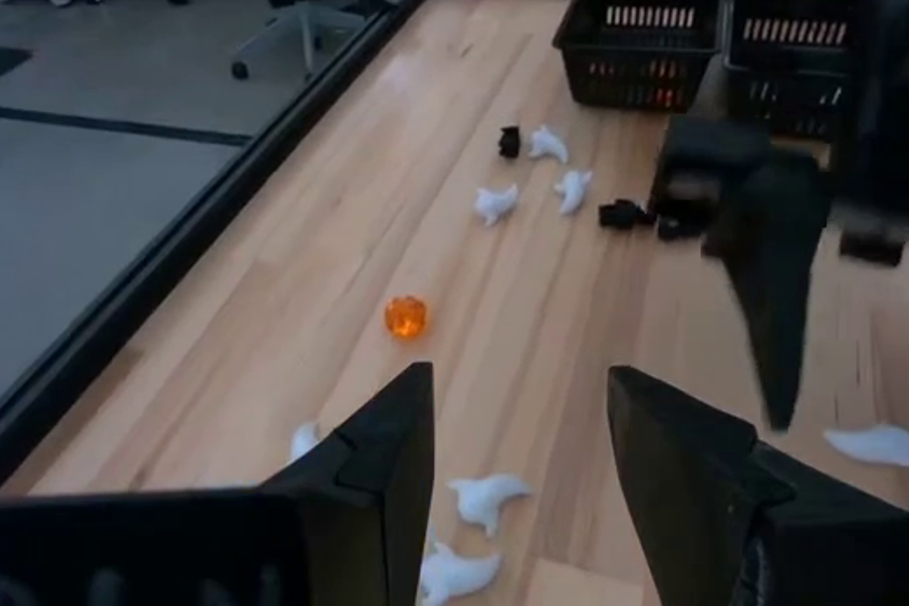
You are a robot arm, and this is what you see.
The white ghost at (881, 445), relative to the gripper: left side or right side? Right
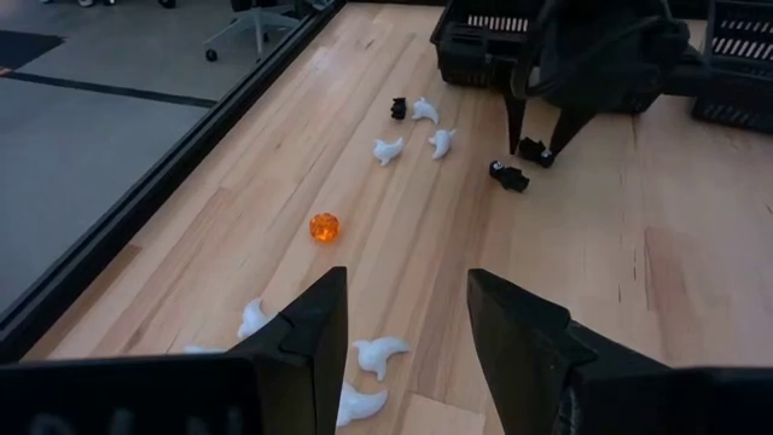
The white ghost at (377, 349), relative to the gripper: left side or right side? Left
